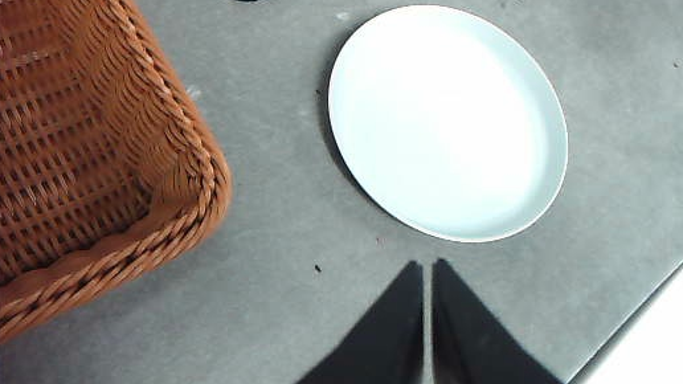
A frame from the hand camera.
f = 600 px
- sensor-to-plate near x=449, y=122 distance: 18 inches.
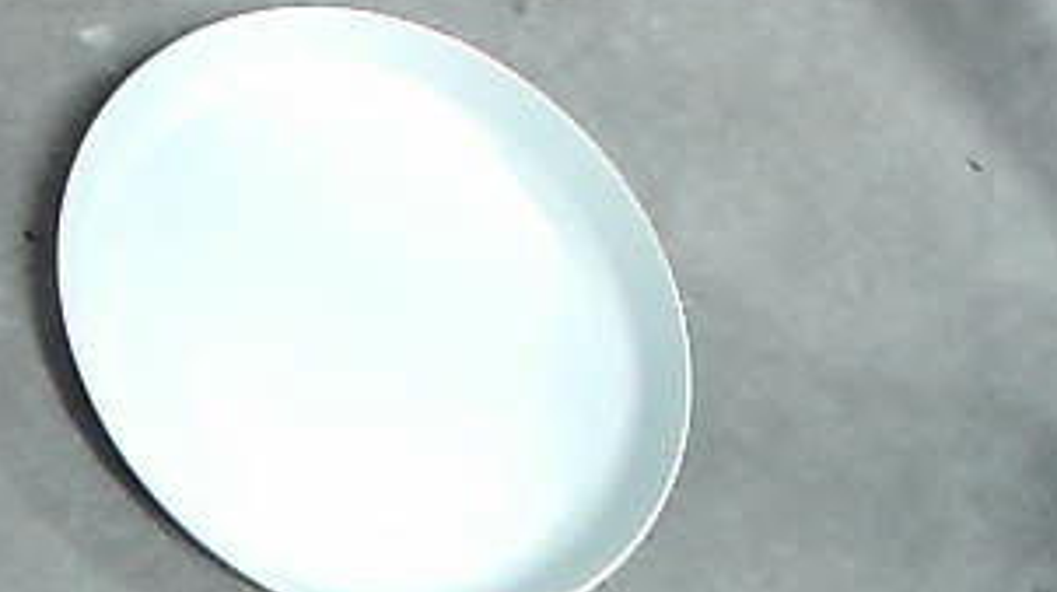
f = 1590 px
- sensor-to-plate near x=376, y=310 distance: 18 inches.
